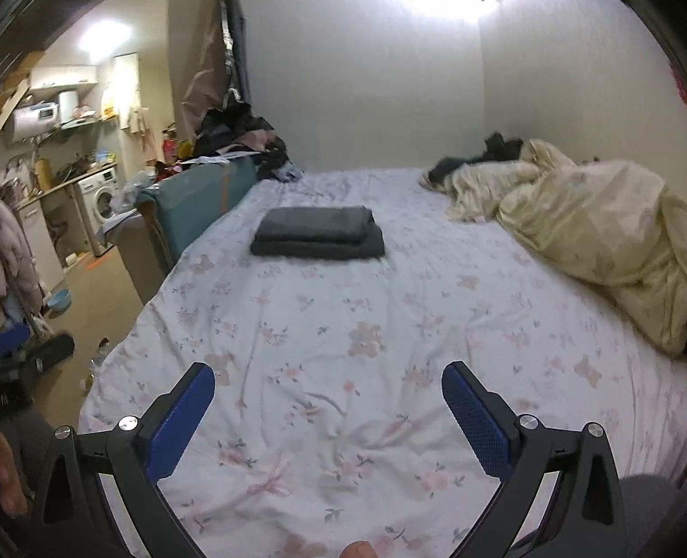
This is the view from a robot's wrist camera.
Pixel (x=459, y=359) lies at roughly 359 mm from the camera.
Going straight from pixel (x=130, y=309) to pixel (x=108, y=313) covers 193 mm.
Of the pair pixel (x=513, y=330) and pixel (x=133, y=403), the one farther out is pixel (x=513, y=330).
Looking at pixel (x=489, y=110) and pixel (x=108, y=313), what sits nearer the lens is pixel (x=108, y=313).
